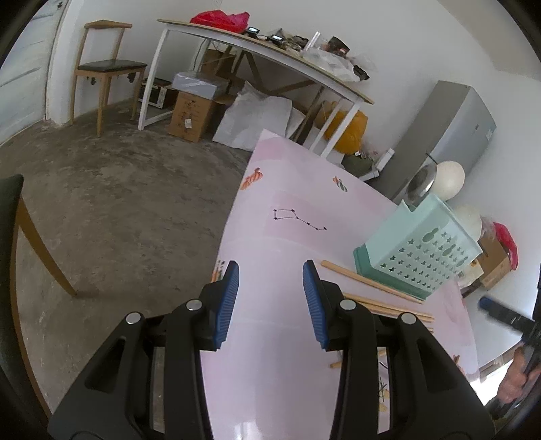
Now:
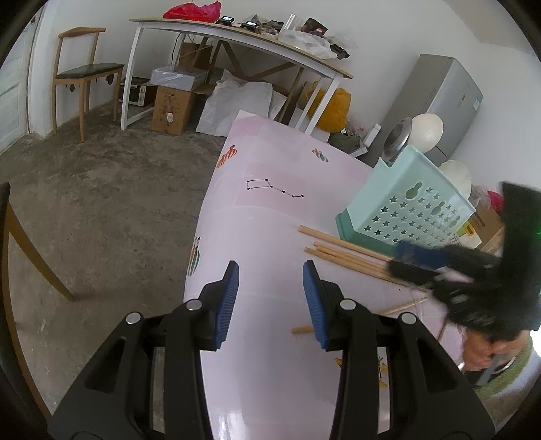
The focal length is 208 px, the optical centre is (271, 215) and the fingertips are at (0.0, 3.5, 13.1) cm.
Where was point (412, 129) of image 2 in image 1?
[436, 178]
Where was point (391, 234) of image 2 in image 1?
[404, 271]
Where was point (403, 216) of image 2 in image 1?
[417, 256]
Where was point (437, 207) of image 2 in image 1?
[448, 249]
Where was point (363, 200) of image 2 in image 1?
[382, 238]
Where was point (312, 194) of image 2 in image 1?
[333, 227]
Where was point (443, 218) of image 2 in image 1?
[452, 258]
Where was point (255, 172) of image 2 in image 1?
[281, 201]
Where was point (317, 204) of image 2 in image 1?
[338, 237]
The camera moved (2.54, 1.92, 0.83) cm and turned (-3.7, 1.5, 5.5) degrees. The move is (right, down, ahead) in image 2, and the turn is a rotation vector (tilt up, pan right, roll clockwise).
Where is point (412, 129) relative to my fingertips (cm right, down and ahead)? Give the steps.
Match in image 1: (436, 178)
Lens distortion: too large to triangulate
Depth ≈ 17.1 cm
Right of the camera ≈ 15.1 cm
Down from the camera ≈ -9.2 cm
Offset = (right, down, depth) − fingertips = (15.1, -9.2, 17.1) − (0.0, 3.5, 13.1) = (15.1, -12.7, 4.0) cm
If I closed now, would that point be between the fingertips? no
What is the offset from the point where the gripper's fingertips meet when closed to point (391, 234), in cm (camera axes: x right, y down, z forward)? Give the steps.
Match in image 1: (404, 271)
Lens distortion: too large to triangulate
Depth ≈ 22.1 cm
Right of the camera ≈ 14.5 cm
Down from the camera ≈ 2.3 cm
Offset = (right, down, depth) − fingertips = (14.5, 2.3, 22.1) − (0.0, 3.5, 13.1) = (14.5, -1.2, 9.0) cm
If I closed now, would that point be between the fingertips? no
